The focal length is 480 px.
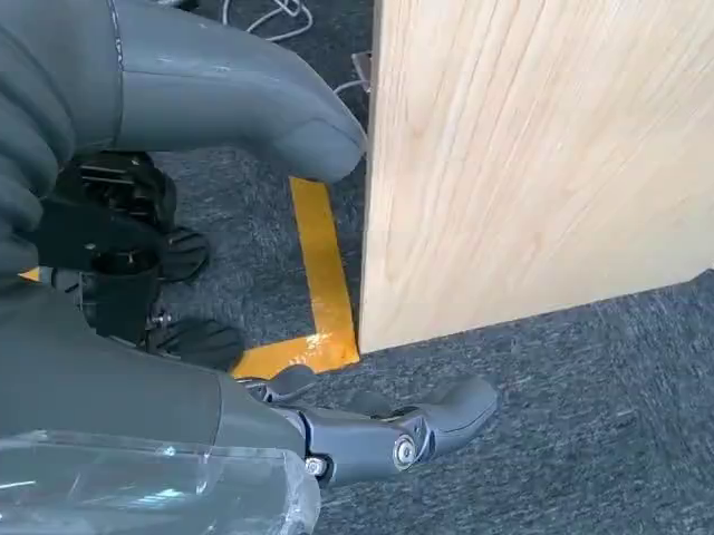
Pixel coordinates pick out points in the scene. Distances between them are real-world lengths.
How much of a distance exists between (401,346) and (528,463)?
10.31 inches

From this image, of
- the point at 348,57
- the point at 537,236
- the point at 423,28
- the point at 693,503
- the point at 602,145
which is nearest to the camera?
the point at 423,28

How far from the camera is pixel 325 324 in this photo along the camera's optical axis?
81.2cm

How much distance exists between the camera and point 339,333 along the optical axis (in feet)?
2.645

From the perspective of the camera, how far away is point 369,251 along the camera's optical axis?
471 millimetres

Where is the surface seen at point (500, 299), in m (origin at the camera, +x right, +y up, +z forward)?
(0.210, -0.047, 0.701)

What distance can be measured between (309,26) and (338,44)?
8.6cm

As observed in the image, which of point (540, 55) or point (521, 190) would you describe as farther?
point (521, 190)

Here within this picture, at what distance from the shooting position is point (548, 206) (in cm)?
47.3

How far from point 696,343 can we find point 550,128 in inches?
26.79

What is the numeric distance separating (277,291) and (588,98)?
600 mm

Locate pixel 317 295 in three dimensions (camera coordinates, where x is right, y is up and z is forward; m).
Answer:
(-0.068, -0.049, 0.834)

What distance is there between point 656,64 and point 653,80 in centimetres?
1.7

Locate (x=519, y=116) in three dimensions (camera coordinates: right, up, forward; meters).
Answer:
(0.114, 0.107, 0.337)

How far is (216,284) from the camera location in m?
0.831

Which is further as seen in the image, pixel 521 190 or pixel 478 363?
pixel 478 363

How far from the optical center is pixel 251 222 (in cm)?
88.8

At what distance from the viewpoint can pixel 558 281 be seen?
2.270ft

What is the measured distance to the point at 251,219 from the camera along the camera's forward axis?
891 millimetres

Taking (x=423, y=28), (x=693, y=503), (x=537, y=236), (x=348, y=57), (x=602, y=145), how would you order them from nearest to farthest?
(x=423, y=28), (x=602, y=145), (x=537, y=236), (x=693, y=503), (x=348, y=57)

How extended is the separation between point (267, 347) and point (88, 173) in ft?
1.637

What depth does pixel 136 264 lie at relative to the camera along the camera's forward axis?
397mm

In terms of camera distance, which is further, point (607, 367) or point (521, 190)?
point (607, 367)
